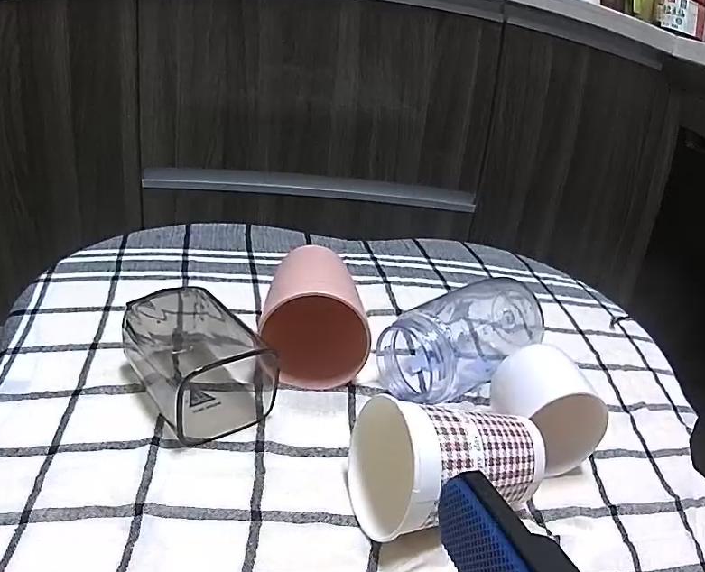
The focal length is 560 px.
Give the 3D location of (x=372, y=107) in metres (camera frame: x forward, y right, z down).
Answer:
(0.890, 0.043, -0.294)

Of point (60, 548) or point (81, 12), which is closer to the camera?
point (60, 548)

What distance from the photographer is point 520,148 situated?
3.138 feet

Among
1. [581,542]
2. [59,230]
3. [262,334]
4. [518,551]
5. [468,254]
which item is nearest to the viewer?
[518,551]

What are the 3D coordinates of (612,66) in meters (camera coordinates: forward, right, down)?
(0.896, 0.506, -0.401)

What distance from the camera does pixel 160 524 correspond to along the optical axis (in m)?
0.248

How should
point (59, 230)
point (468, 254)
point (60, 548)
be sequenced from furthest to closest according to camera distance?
point (59, 230) → point (468, 254) → point (60, 548)

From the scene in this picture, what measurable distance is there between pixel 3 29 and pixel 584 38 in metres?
0.998

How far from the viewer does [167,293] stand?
1.152ft

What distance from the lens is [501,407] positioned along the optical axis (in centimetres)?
33.8

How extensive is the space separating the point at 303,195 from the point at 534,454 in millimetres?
722

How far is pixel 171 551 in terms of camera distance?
0.775 feet

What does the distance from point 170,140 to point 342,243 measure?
44.2cm

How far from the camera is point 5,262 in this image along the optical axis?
2.992 feet

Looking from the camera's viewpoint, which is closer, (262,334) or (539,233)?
(262,334)

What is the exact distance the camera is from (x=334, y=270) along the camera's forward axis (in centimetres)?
39.5

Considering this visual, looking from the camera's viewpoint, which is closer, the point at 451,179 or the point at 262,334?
the point at 262,334

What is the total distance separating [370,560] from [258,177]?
2.487ft

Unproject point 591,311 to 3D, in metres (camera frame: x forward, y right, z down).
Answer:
(0.547, 0.256, 0.023)

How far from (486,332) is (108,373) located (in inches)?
10.11

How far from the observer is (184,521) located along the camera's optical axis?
0.834 feet

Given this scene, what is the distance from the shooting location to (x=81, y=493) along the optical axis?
251mm

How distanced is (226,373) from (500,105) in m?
0.753
